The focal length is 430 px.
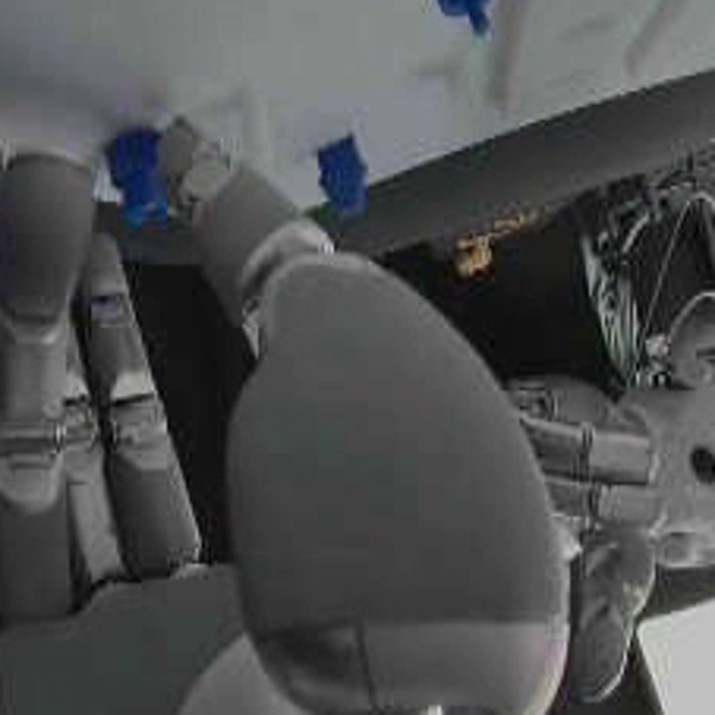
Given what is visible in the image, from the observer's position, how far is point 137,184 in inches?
4.44

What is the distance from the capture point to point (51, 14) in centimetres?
5.6

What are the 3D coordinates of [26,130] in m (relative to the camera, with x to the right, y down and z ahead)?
(-0.088, -0.052, 0.084)

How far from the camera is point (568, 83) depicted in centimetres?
17.3

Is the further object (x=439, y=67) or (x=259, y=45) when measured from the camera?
(x=439, y=67)

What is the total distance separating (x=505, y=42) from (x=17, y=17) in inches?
5.47

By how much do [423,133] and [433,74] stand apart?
56 millimetres

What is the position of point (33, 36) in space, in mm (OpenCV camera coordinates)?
(-62, -54, 58)

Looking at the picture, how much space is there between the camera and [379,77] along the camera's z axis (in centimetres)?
13.5

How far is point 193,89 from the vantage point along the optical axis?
0.104 m

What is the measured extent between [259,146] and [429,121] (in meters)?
0.098

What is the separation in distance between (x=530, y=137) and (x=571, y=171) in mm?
192

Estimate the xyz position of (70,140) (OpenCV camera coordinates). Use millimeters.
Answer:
(-83, -54, 99)

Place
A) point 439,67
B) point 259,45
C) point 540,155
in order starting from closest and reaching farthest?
point 259,45
point 439,67
point 540,155

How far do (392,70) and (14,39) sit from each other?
0.114m

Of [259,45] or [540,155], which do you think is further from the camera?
[540,155]

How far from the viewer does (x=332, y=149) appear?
17.5 cm

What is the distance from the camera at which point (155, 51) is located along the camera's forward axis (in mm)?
83

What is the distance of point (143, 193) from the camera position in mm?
114

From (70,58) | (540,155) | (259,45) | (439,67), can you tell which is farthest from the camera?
(540,155)

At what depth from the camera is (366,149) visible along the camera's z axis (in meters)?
0.197

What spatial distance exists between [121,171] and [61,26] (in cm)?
5.3
